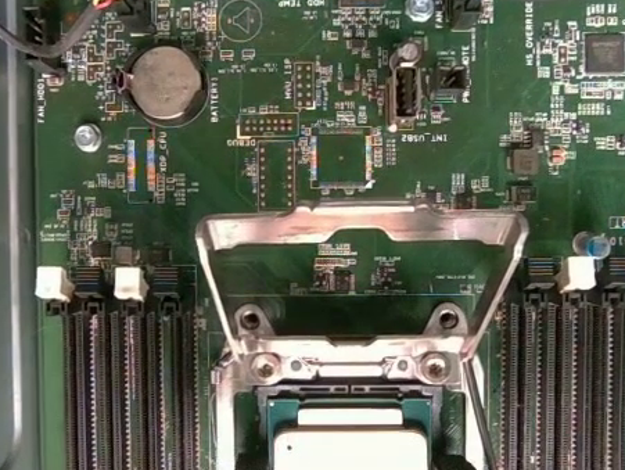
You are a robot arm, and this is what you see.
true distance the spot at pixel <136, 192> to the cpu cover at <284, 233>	0.04 m
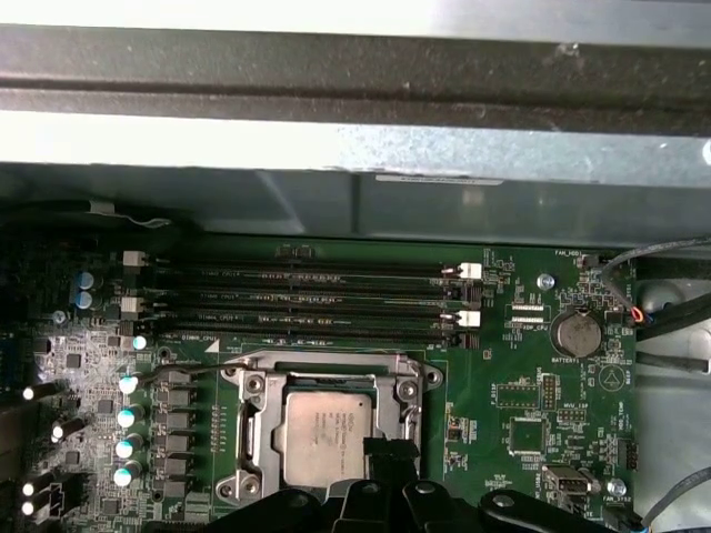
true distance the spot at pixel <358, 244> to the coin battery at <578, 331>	0.11 m
